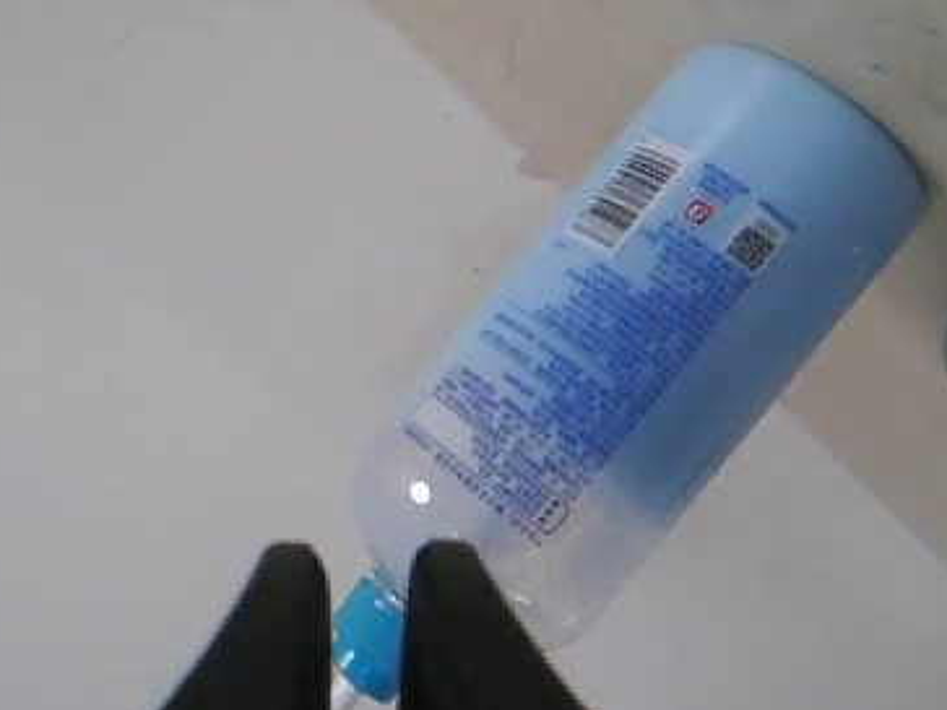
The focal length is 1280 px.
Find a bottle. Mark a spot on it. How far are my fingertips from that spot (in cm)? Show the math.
Where the fingertips would meet: at (363, 639), depth: about 12.0 cm
Bottle: at (747, 206), depth: about 36.0 cm
Ahead = object depth - fingertip depth = 36.0 - 12.0 = 24.0 cm
Right of the fingertips: about 10.7 cm
Down from the fingertips: about -5.8 cm
Distance = sqrt(ahead^2 + right^2 + down^2) = sqrt(24.0^2 + 10.7^2 + (-5.8)^2) = 26.9 cm
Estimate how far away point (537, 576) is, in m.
0.36
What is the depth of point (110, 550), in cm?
64.5
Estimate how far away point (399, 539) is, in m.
0.37
